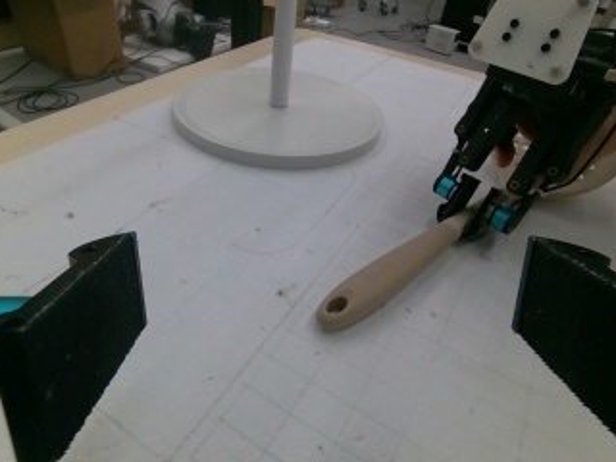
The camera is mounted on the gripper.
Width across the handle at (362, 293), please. I'd put it at 2.0 cm.
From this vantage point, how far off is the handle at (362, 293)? Roughly 22.9 cm from the viewpoint.
